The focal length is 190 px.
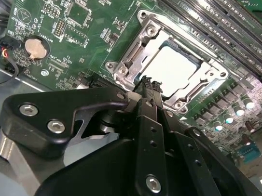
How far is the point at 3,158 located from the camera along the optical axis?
75 millimetres

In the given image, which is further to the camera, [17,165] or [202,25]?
[202,25]

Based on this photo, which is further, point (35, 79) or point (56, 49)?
point (35, 79)

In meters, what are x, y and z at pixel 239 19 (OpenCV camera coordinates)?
(0.086, -0.063, 0.151)

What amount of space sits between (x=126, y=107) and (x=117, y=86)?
9.1 centimetres

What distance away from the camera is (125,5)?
15.5cm

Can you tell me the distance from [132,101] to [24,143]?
69 mm

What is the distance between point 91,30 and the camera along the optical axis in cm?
17.0

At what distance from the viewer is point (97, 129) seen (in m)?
0.11

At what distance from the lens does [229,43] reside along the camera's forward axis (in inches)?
6.49

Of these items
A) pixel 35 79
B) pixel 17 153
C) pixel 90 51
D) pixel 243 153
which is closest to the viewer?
pixel 17 153

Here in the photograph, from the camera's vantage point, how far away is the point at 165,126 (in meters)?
0.11

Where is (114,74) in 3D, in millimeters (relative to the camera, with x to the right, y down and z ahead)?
(-16, -23, 187)

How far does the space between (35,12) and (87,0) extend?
0.156 ft

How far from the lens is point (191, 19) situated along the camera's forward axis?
153 millimetres

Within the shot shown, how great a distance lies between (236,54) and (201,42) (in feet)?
0.11

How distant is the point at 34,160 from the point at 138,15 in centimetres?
13.3

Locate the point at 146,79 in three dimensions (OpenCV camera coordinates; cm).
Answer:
(1.3, -1.5, 15.8)

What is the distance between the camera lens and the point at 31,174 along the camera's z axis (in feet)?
0.21

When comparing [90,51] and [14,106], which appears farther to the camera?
[90,51]

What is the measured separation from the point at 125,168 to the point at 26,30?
16.4 centimetres

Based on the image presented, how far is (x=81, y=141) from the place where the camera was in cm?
9.8

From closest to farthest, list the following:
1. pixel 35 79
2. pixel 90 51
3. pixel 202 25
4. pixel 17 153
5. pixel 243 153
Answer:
pixel 17 153 < pixel 202 25 < pixel 90 51 < pixel 35 79 < pixel 243 153
